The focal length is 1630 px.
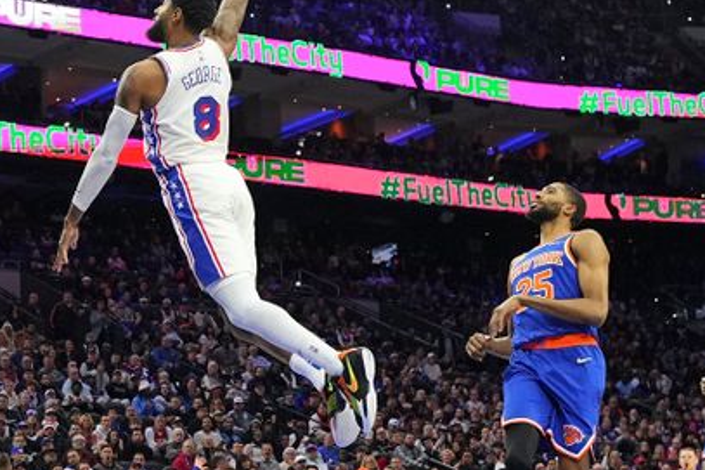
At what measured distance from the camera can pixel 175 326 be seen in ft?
92.5

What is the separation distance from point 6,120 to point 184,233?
974 inches

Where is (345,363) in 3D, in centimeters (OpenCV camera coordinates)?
(-3, 60, 760)

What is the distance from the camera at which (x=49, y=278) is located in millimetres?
30369

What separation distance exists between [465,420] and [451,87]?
10.9 metres

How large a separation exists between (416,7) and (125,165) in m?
9.71

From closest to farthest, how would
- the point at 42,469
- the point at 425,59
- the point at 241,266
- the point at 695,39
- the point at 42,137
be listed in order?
the point at 241,266
the point at 42,469
the point at 42,137
the point at 425,59
the point at 695,39

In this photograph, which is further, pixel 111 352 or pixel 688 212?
pixel 688 212

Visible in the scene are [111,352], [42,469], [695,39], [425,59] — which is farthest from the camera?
[695,39]

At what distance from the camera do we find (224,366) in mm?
27416

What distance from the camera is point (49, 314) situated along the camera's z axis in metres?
29.4

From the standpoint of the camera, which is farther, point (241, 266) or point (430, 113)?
point (430, 113)

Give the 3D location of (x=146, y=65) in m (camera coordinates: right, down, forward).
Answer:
(-0.91, -0.75, 7.24)

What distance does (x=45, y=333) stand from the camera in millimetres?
28297

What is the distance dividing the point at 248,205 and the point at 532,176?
3201 centimetres

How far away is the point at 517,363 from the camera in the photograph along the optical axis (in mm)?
8593

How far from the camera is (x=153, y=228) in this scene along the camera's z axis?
35834mm

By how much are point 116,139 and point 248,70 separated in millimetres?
29027

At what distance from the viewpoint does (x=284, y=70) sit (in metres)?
34.5

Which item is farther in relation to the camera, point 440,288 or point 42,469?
point 440,288

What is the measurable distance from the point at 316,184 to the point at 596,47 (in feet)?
33.3

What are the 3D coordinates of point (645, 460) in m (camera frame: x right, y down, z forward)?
(5.00, 3.85, 27.72)

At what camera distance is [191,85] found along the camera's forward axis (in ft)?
24.2
